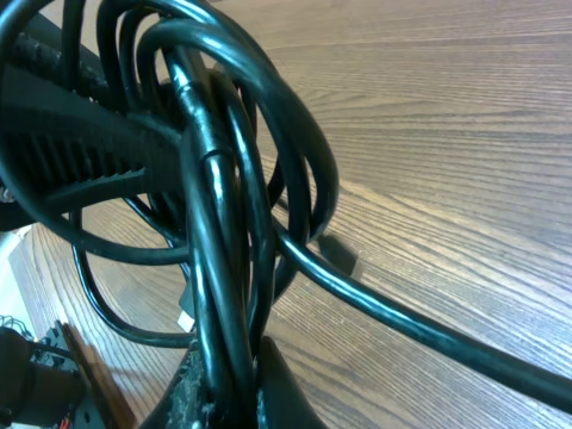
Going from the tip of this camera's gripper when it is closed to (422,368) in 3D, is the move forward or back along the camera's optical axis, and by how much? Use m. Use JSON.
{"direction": "forward", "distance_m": 0.208}

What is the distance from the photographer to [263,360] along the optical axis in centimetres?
7.7

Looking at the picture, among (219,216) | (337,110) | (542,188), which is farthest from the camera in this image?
(337,110)

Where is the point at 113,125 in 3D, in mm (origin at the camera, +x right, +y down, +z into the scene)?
(-49, -25, 106)

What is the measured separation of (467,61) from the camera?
0.44 meters

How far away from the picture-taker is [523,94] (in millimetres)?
382

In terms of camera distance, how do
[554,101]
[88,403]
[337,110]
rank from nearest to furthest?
[554,101], [88,403], [337,110]

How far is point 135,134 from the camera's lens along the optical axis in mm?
109

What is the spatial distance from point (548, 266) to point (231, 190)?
29.9 centimetres

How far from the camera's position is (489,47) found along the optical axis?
43.3 centimetres

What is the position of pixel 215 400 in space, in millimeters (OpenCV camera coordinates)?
(-12, 31, 63)

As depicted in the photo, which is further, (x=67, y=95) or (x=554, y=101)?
(x=554, y=101)

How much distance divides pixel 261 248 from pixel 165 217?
6.3 cm

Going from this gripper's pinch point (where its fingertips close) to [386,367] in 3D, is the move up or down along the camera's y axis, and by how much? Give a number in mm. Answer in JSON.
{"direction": "down", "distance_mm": 87}

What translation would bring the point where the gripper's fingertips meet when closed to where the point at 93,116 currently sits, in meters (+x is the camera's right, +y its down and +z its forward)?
(-0.044, -0.062, 0.009)

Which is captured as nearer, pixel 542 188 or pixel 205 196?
pixel 205 196

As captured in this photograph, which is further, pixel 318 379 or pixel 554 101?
pixel 554 101

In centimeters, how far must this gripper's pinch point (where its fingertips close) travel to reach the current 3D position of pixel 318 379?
26.6

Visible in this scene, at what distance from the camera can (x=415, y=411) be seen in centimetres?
29.0

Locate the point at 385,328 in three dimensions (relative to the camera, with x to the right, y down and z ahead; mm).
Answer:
(82, 95, 331)

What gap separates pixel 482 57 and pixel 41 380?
0.59 m

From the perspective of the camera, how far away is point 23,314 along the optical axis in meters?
0.65

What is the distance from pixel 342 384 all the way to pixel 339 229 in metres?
0.15

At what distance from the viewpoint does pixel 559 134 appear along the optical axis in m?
0.35

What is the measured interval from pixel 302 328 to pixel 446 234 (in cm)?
15.4

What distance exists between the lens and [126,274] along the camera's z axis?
0.55 metres

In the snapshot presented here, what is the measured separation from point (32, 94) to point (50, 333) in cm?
56.4
